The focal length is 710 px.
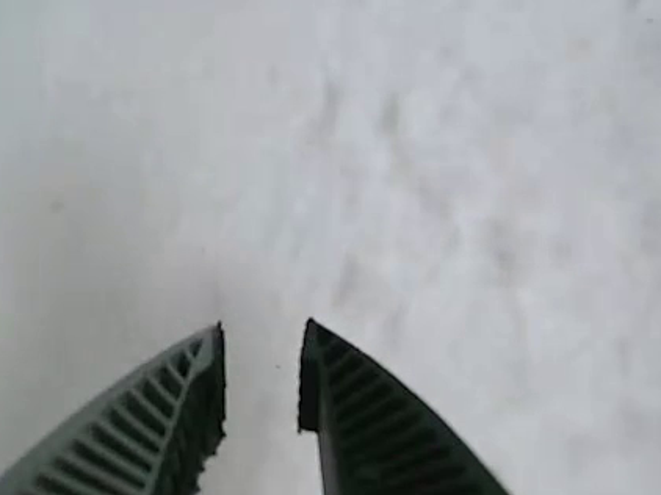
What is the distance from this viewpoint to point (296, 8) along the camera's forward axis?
0.641ft

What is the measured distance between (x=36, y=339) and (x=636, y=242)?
0.14 meters

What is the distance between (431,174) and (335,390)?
0.08 metres

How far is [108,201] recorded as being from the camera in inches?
7.33

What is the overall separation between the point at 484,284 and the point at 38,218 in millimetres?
117

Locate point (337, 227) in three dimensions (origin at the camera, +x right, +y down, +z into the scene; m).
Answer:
(0.002, -0.005, 0.176)

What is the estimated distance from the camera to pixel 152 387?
0.11m

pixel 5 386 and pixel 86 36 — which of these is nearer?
pixel 5 386

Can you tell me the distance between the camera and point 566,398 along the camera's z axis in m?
0.16

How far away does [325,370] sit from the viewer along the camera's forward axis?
119mm

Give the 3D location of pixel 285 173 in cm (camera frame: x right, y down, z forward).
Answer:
(-1.1, -1.9, 18.2)

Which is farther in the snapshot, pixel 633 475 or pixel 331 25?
pixel 331 25

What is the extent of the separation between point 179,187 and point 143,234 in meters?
0.02

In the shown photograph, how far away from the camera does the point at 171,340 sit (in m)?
0.17

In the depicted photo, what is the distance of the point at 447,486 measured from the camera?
9.4cm

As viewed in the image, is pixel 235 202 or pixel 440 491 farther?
pixel 235 202

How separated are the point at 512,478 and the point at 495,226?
5.5 centimetres

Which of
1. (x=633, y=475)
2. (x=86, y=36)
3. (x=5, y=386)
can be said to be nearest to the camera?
(x=633, y=475)

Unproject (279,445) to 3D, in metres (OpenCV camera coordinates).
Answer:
(-0.012, 0.045, 0.164)

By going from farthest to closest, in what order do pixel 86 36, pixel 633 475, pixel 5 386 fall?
pixel 86 36 > pixel 5 386 > pixel 633 475

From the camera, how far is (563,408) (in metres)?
0.16

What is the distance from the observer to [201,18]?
7.82 inches

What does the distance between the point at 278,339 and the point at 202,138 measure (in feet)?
0.19
